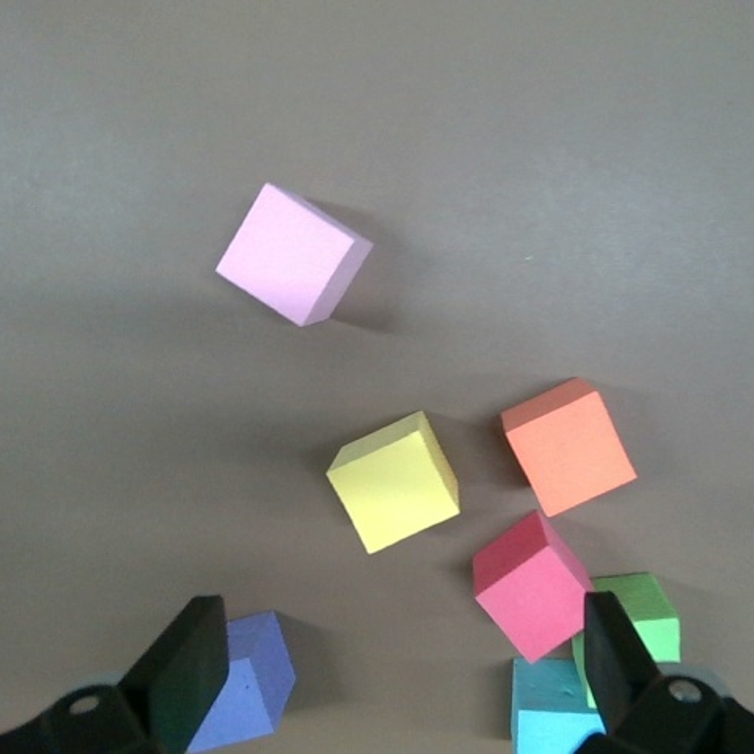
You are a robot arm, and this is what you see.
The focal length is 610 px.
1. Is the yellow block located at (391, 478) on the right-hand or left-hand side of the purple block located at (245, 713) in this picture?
Right
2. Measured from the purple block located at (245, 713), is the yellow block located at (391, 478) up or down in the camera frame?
Up
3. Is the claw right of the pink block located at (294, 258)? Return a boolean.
True
